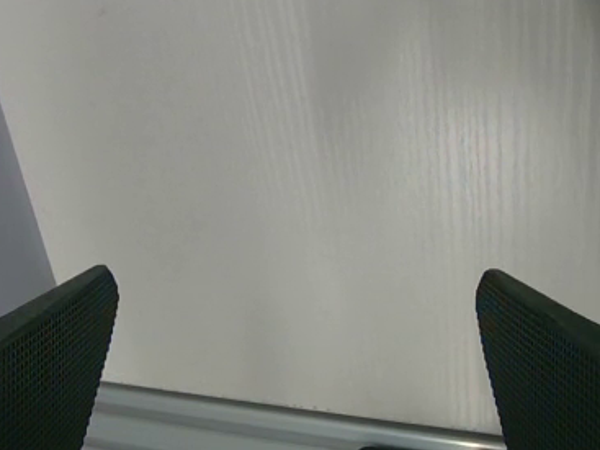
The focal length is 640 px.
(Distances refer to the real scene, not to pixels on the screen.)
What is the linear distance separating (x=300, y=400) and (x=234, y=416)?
4.3 cm

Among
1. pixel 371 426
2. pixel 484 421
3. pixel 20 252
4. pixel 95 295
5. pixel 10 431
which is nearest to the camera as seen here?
pixel 10 431

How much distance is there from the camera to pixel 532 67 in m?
0.22

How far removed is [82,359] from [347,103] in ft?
0.51

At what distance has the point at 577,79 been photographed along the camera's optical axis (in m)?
0.22

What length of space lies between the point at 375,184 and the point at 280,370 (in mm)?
116

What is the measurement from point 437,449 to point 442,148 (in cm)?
15.1

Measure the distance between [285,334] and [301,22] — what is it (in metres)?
0.15

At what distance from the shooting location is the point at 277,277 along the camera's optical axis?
299 millimetres

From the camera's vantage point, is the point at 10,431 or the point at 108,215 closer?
the point at 10,431

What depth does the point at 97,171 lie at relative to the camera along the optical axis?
31.0cm

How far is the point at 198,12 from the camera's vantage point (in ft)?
0.84

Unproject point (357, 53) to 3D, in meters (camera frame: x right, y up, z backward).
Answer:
(0.022, 0.065, -0.240)

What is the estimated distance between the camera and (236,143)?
276 millimetres

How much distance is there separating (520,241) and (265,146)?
0.11 metres

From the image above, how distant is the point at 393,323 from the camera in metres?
0.29

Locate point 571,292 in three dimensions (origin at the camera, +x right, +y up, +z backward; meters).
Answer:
(0.106, -0.026, -0.251)

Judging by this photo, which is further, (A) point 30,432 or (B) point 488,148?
(B) point 488,148

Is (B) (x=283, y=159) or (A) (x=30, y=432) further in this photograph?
(B) (x=283, y=159)

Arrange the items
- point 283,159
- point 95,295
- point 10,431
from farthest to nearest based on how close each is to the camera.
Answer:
point 283,159 > point 95,295 > point 10,431

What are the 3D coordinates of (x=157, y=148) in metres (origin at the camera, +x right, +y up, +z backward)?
(-0.065, 0.035, -0.291)

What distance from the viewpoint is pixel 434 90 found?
23.6cm

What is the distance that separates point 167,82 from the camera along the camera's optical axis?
0.27 metres
